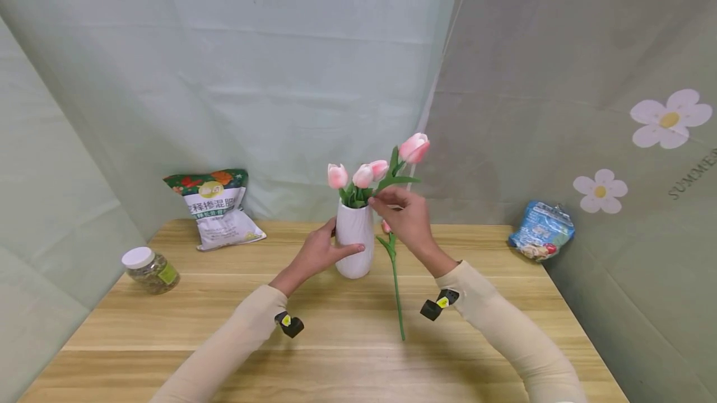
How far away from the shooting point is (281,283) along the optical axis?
1.417 feet

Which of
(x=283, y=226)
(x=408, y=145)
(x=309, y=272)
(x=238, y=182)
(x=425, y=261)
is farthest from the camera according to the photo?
(x=283, y=226)

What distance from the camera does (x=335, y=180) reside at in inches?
16.34

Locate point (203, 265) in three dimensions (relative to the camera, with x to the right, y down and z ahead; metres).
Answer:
(-0.393, 0.167, 0.622)

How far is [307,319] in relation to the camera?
20.87 inches

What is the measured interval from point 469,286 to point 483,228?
457 millimetres

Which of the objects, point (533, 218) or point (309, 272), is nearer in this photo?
point (309, 272)

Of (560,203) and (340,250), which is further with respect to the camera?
(560,203)

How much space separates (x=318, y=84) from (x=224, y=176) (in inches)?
13.36

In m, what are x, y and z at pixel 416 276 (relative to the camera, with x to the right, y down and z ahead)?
(0.112, 0.196, 0.627)

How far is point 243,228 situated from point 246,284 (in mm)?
155

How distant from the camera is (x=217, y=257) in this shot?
64.3 cm

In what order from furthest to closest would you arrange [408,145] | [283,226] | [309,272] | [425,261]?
[283,226] > [309,272] > [425,261] > [408,145]

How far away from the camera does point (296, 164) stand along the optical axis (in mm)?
617

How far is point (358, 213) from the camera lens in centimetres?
46.4

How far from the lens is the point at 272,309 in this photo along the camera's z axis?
1.308 feet

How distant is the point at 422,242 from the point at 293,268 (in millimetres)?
222

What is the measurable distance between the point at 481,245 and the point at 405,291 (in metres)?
0.274

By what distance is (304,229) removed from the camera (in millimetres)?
729

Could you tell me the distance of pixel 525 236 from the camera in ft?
2.239

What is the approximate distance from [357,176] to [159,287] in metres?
0.502

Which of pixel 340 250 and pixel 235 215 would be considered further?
pixel 235 215

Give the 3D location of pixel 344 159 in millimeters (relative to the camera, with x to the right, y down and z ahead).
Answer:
(-59, -108, 609)
